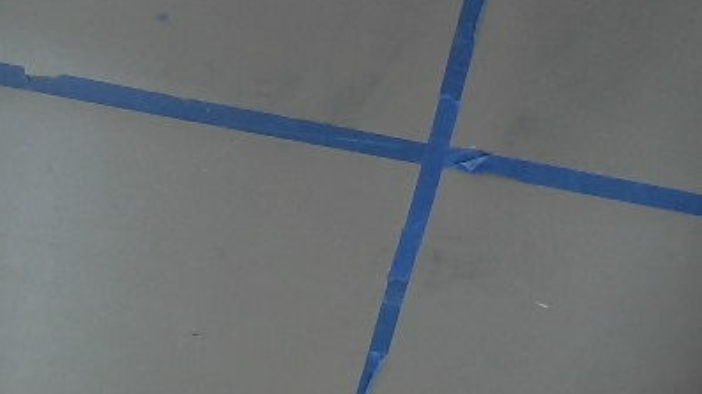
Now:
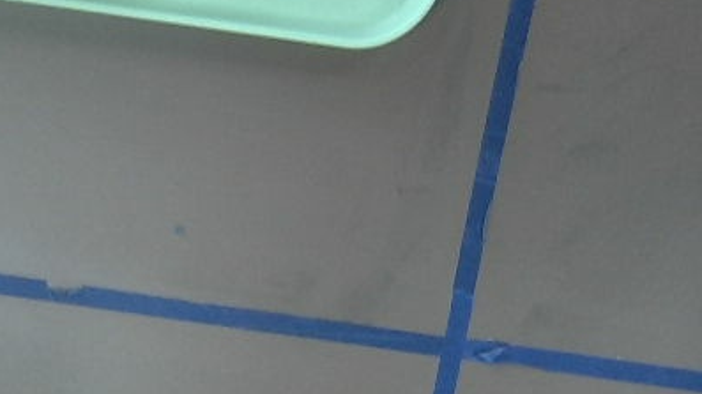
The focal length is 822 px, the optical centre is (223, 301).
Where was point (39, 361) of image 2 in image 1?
[16, 152]
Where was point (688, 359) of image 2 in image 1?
[667, 177]
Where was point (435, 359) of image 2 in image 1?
[417, 166]
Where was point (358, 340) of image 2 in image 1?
[340, 143]
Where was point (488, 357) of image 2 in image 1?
[470, 166]
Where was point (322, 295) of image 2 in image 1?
[306, 95]
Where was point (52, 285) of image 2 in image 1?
[30, 72]
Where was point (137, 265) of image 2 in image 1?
[117, 54]
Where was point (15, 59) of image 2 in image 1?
out of view
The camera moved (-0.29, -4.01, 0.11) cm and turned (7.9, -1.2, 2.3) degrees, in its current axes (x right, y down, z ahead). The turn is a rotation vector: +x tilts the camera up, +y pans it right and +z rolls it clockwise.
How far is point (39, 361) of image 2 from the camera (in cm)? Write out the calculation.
Same point in image 1: (16, 152)
Lens distortion: small
Corrected for the turn = (16, 152) rotated by (-7.9, 1.2, -2.3) degrees = (34, 275)
Parallax in y = 275 - 361 = -86 px
Pixels from centre = 275 - 301 = -26 px
Depth = (focal length * move down - pixels from centre * move ahead) / parallax = (822 * (-4.01) - (-26) * 0.11) / (-86) = (-3296.22 - (-2.86)) / (-86) = -3293.36 / (-86) = 38.3 cm
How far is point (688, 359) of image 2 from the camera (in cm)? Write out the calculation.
Same point in image 1: (667, 177)
Lens distortion: small
Corrected for the turn = (667, 177) rotated by (-7.9, 1.2, -2.3) degrees = (681, 273)
Parallax in y = 273 - 359 = -86 px
Pixels from centre = 273 - 301 = -28 px
Depth = (focal length * move down - pixels from centre * move ahead) / parallax = (822 * (-4.01) - (-28) * 0.11) / (-86) = (-3296.22 - (-3.08)) / (-86) = -3293.14 / (-86) = 38.3 cm
